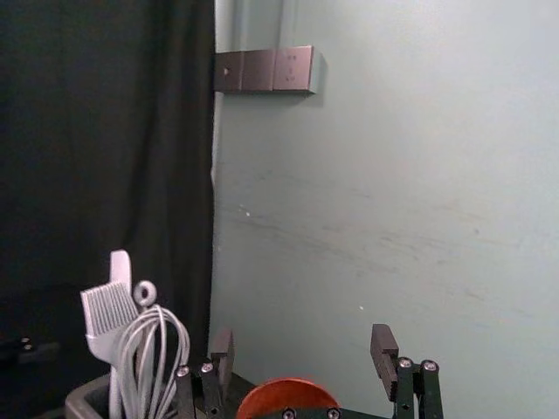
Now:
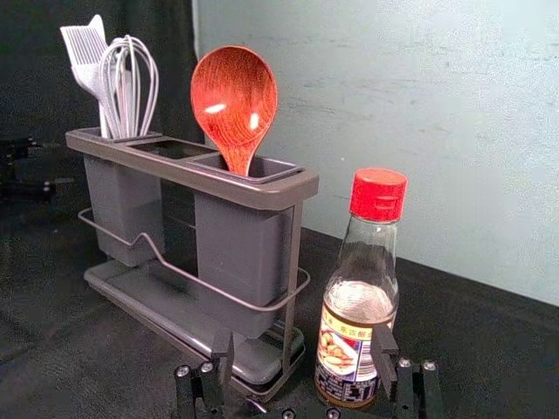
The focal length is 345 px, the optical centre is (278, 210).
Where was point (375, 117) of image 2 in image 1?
[398, 271]
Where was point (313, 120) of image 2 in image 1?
[330, 262]
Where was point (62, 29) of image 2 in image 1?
[83, 294]
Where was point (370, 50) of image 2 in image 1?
[395, 204]
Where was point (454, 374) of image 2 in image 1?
out of view
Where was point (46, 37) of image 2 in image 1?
[64, 170]
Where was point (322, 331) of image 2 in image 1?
out of view
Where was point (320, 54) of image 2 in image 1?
[342, 200]
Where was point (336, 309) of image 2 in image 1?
out of view
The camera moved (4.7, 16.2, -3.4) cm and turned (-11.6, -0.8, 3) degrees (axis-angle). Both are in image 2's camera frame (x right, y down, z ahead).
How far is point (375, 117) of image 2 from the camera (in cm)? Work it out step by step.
Match in image 1: (398, 271)
Lens distortion: small
Without the rotation = (398, 271) rotated by (11.6, 0.8, -3) degrees = (403, 194)
Shift in y = 194 − 117 = 77 px
Pixels from centre = 194 − 210 = -16 px
Depth = (focal length × move down − pixels from centre × move ahead) / shift = (345 × 16.2 − (-16) × (-3.4)) / 77 = (5589 − 54.4) / 77 = 5534.6 / 77 = 71.9 cm
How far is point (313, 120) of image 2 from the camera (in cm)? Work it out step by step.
Match in image 1: (330, 262)
Lens distortion: small
Without the rotation = (330, 262) rotated by (11.6, 0.8, -3) degrees = (335, 189)
Shift in y = 189 − 120 = 69 px
Pixels from centre = 189 − 210 = -21 px
Depth = (focal length × move down − pixels from centre × move ahead) / shift = (345 × 16.2 − (-21) × (-3.4)) / 69 = (5589 − 71.4) / 69 = 5517.6 / 69 = 80.0 cm
